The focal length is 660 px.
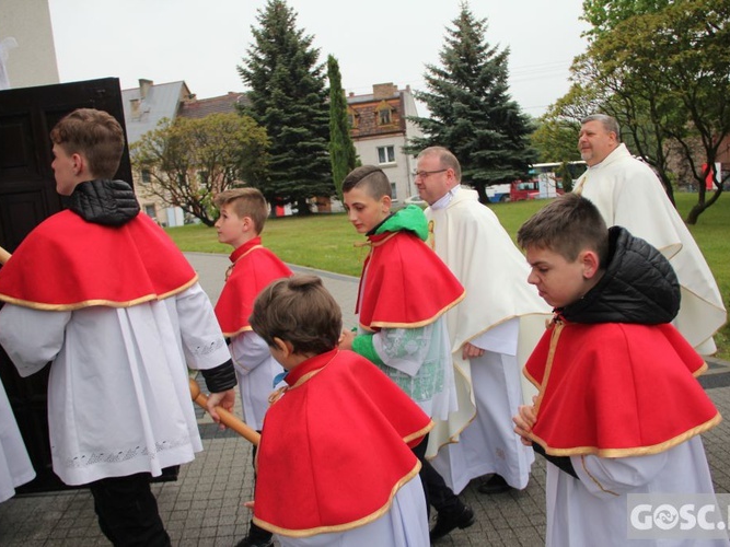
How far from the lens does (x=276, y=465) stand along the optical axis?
7.17ft

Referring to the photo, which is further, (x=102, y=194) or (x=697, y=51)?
(x=697, y=51)

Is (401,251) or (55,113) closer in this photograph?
(401,251)

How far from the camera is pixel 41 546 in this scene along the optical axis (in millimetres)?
3968

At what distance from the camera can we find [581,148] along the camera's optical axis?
212 inches

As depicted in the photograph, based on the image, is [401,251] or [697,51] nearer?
[401,251]

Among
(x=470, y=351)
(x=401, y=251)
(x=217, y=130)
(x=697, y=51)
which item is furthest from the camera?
(x=217, y=130)

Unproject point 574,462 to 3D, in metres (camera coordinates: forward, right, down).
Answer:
(2.23, 0.71, 0.64)

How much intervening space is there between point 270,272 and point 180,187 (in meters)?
31.5

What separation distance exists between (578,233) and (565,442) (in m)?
0.70

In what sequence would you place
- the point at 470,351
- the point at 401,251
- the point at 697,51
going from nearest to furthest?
the point at 401,251, the point at 470,351, the point at 697,51

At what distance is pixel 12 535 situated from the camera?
163 inches

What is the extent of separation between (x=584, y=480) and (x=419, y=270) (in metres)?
1.45

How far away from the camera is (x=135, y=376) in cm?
281

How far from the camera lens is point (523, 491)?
174 inches

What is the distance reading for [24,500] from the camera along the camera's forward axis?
4607 mm

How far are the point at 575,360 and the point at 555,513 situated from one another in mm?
727

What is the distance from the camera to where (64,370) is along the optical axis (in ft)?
9.22

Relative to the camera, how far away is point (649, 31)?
19.1 meters

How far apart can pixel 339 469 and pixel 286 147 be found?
3623 cm

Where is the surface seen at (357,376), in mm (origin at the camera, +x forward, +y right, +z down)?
(2387, -28, 374)

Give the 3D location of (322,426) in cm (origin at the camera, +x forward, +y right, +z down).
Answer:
(214, -14, 50)

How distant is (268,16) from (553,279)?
39.5m
